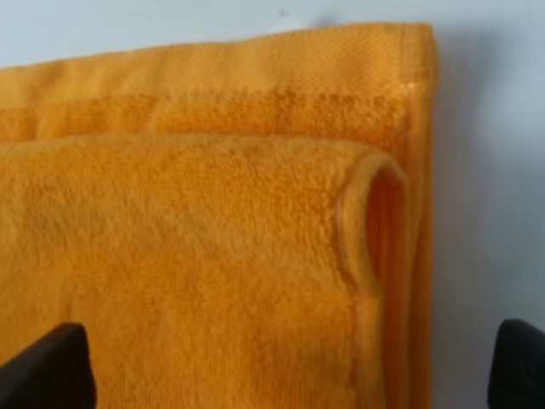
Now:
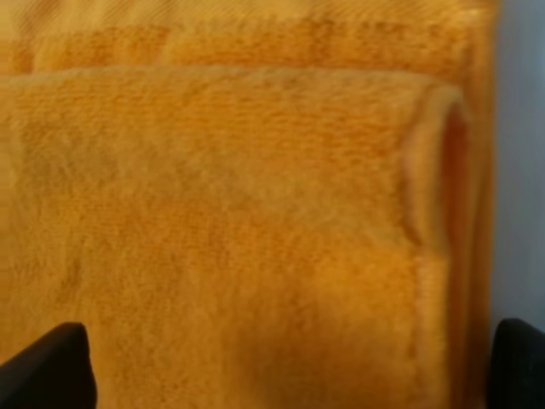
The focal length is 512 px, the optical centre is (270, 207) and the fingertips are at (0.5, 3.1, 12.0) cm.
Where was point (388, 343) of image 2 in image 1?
[334, 372]
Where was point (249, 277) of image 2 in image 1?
[218, 317]
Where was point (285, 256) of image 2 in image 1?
[249, 298]
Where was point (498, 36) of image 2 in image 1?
[435, 103]
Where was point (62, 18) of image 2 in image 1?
[64, 88]
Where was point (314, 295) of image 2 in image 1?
[274, 331]
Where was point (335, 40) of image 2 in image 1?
[296, 110]
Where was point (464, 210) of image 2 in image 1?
[400, 255]
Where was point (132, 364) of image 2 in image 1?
[115, 399]
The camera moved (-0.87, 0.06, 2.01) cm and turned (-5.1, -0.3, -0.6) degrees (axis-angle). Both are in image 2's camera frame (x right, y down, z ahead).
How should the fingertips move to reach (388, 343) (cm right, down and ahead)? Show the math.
Match in image 1: (334, 372)
Lens distortion: small
Corrected for the turn = (334, 372) rotated by (5.1, 0.3, 0.6) degrees = (334, 324)
Shift in x = 334 − 388 = -54 px
Pixels from centre = 334 − 270 = 64 px
Depth = (focal length × move right − pixels from centre × move ahead) ÷ shift = (512 × (-0.87) − 64 × 2.01) ÷ (-54) = (-445.44 − 128.64) ÷ (-54) = -574.08 ÷ (-54) = 10.6 cm
Right of the camera = (x − centre x) × depth ÷ focal length = (388 − 270) × 10.6 ÷ 512 = 2.4 cm
Down from the camera = (y − centre y) × depth ÷ focal length = (343 − 207) × 10.6 ÷ 512 = 2.8 cm
Offset = (right, down, depth) − fingertips = (2.4, 2.8, 10.6) − (0.5, 3.1, 12.0) = (1.9, -0.3, -1.4) cm
Would closing now pinch that exact spot? yes
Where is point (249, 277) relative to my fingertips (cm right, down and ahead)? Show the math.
Match in image 1: (218, 317)
Lens distortion: small
Corrected for the turn = (218, 317) rotated by (5.1, 0.3, 0.6) degrees = (221, 270)
Shift in x = 221 − 249 = -28 px
Pixels from centre = 221 − 270 = -49 px
Depth = (focal length × move right − pixels from centre × move ahead) ÷ shift = (512 × (-0.87) − (-49) × 2.01) ÷ (-28) = (-445.44 − (-98.49)) ÷ (-28) = -346.95 ÷ (-28) = 12.4 cm
Right of the camera = (x − centre x) × depth ÷ focal length = (249 − 270) × 12.4 ÷ 512 = -0.5 cm
Down from the camera = (y − centre y) × depth ÷ focal length = (277 − 207) × 12.4 ÷ 512 = 1.7 cm
Offset = (right, down, depth) − fingertips = (-0.5, 1.7, 12.4) − (0.5, 3.1, 12.0) = (-1.0, -1.4, 0.4) cm
Would closing now pinch that exact spot? maybe
